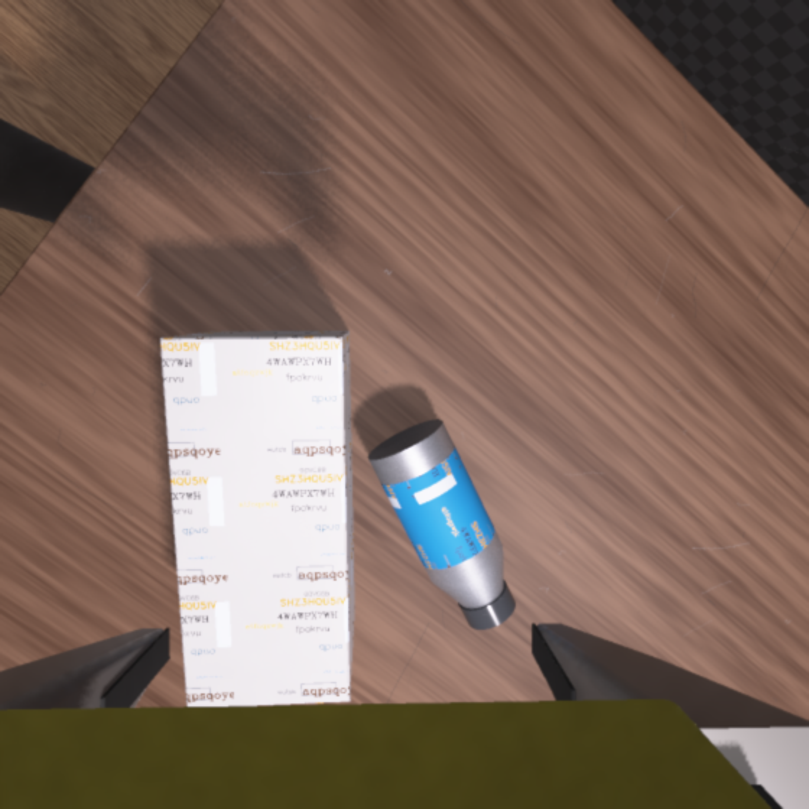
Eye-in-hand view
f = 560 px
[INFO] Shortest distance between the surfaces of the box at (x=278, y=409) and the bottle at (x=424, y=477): 0.4 in
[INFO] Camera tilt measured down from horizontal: 80 degrees
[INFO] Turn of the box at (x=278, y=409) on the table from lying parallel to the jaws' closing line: 90 degrees
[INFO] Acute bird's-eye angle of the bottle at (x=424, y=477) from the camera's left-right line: 64 degrees
